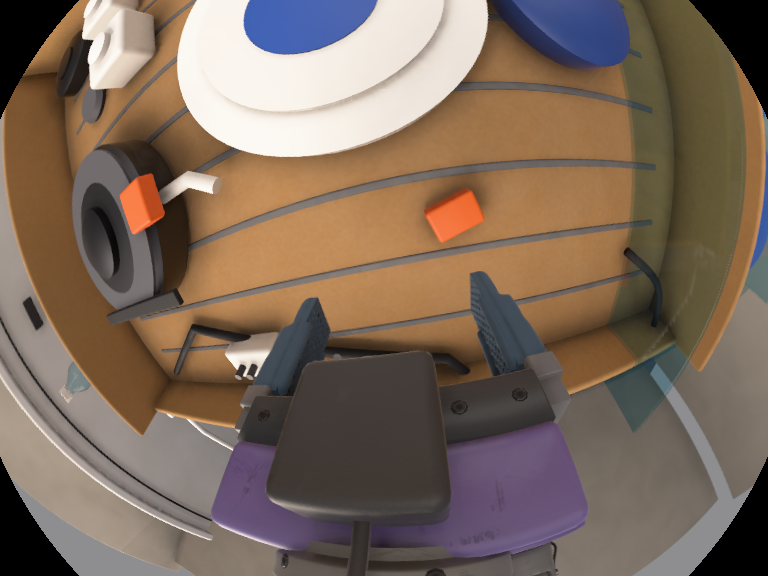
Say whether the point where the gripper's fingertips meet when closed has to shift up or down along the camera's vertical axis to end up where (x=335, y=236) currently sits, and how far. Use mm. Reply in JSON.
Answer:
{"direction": "up", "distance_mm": 58}

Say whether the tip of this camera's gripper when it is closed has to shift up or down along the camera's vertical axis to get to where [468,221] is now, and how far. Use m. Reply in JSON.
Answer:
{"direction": "up", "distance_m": 0.066}

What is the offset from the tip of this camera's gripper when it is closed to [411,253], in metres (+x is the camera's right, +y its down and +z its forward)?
(0.019, -0.043, 0.079)

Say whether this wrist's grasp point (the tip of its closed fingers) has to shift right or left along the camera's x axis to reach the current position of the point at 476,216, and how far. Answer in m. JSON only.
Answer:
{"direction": "right", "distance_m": 0.070}

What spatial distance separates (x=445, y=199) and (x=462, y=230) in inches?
1.19

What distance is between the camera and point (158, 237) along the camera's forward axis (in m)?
0.18

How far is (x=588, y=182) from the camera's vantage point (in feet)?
0.61

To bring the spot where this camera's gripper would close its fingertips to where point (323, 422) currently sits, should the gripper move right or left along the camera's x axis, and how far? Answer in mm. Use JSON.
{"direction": "left", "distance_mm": 19}

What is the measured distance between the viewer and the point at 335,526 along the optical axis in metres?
0.04

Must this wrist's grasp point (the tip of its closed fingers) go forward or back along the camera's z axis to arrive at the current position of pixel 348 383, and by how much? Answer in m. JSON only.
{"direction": "back", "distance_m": 0.108}

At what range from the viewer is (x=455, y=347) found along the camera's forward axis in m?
0.29

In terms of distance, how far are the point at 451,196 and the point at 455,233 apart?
0.03 metres

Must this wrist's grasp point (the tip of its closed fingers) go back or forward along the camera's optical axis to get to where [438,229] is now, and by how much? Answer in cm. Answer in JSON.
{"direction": "forward", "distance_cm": 4.6}

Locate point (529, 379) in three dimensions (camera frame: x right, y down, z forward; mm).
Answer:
(43, 27, 62)

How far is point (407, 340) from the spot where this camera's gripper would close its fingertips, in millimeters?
144

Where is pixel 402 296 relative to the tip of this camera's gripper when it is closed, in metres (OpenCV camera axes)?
(0.012, -0.001, 0.103)

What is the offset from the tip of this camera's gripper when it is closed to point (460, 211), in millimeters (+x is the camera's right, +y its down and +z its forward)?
(56, -73, 37)

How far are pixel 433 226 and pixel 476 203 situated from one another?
42 millimetres

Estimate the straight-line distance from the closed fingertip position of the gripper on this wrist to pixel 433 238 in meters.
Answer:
0.10

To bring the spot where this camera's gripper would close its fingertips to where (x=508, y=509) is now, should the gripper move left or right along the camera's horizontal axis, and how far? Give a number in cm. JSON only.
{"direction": "right", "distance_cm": 1.9}
